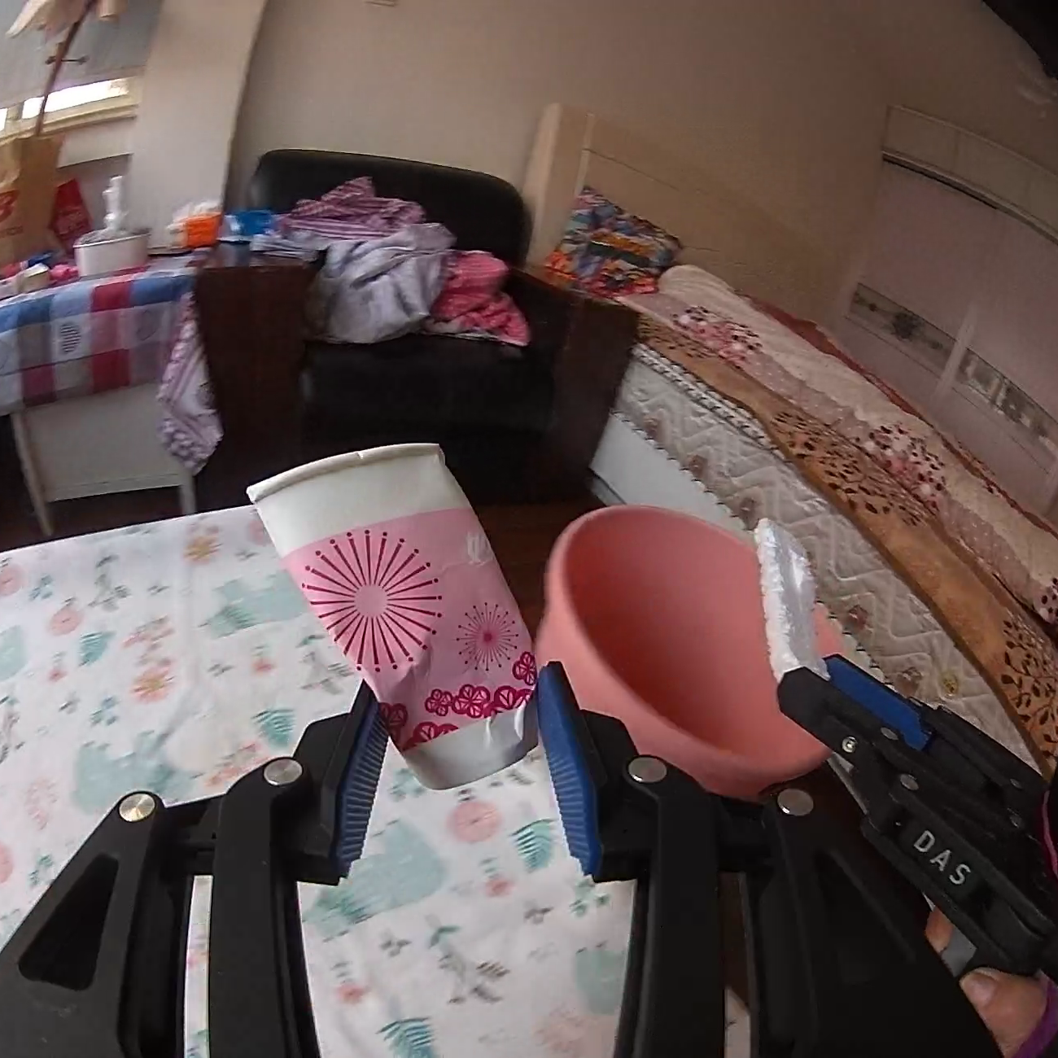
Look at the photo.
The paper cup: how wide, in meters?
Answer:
Measured across, the paper cup comes to 0.043 metres.
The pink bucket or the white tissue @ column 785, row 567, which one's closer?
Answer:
Between the white tissue @ column 785, row 567 and the pink bucket, the one closer to the camera is the white tissue.
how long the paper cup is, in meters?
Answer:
The true length of the paper cup, not its pixel size, is 0.085 metres.
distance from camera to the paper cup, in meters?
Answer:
The range from the camera to the paper cup is 0.115 metres.
